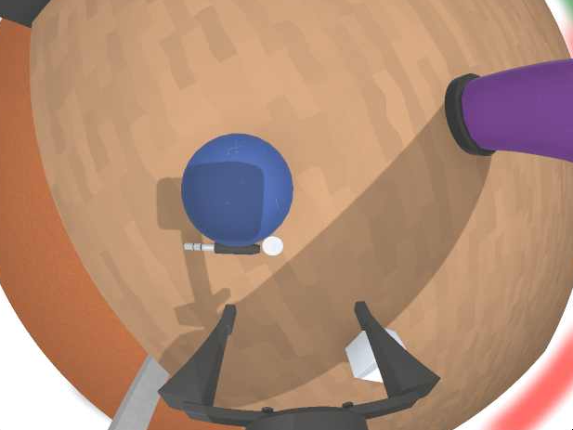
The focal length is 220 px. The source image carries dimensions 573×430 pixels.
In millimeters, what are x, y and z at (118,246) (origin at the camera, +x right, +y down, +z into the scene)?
(-180, 34, 192)

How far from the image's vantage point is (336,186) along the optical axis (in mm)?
186

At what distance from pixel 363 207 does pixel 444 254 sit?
0.123m

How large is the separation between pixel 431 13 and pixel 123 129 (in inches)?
13.79

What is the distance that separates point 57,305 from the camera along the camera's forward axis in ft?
4.068

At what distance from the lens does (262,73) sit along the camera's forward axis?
6.32 inches

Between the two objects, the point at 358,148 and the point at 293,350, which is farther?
the point at 293,350

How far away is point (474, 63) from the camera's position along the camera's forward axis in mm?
155

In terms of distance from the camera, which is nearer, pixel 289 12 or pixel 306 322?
pixel 289 12

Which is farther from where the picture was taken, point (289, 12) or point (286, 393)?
point (286, 393)

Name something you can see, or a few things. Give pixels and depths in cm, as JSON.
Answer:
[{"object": "plug", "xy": [224, 248], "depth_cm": 18.6}, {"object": "ball", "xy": [237, 189], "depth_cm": 11.0}, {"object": "cube", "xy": [366, 357], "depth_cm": 19.5}, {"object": "coin", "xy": [272, 245], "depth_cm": 19.5}]

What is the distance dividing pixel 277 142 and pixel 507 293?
44.8 centimetres

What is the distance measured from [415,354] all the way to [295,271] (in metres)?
0.243

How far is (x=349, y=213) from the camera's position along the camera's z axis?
7.57 inches

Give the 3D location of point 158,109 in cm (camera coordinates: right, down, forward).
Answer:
(-11.4, -9.5, 16.2)

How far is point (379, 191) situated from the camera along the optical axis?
18.9 centimetres

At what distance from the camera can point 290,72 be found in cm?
16.1

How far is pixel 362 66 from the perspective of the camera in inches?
6.31
